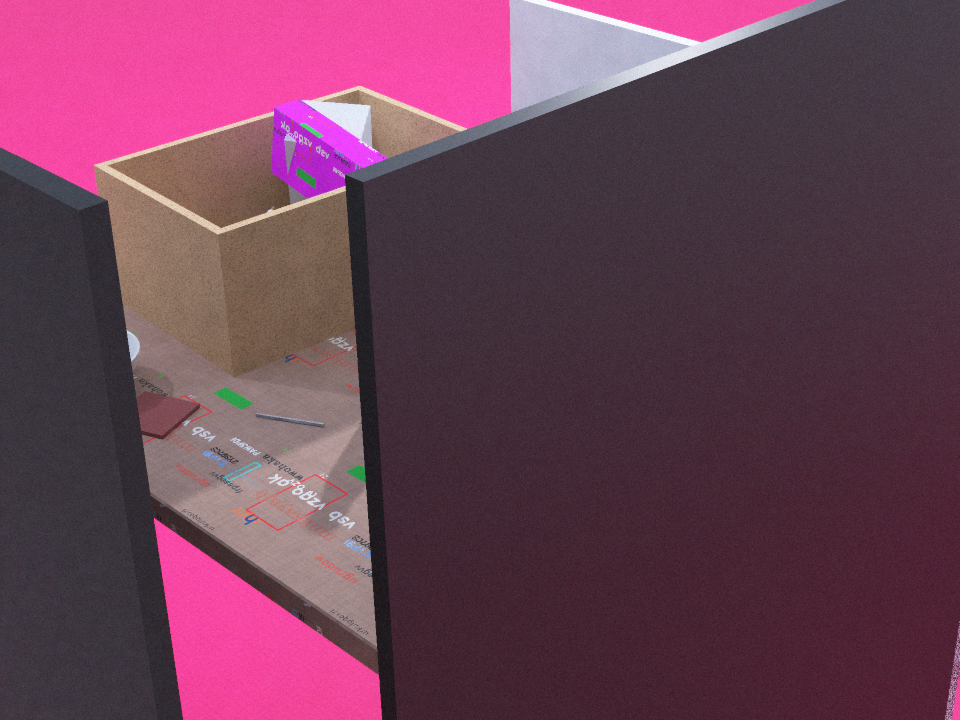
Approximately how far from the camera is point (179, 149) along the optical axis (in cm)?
192.0

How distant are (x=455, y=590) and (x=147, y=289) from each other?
678 millimetres

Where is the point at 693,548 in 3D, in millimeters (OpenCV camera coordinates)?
(209, 185, 1606)

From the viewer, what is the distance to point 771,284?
5.058 ft

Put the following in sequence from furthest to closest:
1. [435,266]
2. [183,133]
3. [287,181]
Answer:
[183,133] → [287,181] → [435,266]

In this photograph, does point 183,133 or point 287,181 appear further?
point 183,133

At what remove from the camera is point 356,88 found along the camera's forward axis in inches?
81.46

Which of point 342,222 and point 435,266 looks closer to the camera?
point 435,266

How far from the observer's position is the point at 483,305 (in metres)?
1.261

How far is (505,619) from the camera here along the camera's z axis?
1423 mm

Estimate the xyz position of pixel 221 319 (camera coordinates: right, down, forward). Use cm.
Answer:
(-27.6, -4.3, 174.9)

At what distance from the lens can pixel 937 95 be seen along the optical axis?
164.0cm

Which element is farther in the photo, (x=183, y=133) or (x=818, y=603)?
(x=183, y=133)

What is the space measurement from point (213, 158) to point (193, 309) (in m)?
0.247

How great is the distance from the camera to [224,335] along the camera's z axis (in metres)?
1.756

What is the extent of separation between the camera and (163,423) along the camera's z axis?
1.682m

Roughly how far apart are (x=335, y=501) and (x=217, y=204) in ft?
1.851

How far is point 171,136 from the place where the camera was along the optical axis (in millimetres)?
4669

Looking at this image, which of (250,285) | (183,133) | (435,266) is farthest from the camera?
(183,133)

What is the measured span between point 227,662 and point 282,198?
91.3cm

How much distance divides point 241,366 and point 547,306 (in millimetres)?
557

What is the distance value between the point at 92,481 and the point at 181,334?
74.9cm

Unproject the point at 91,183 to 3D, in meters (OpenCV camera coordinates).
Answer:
(-1.040, -0.472, 4.379)
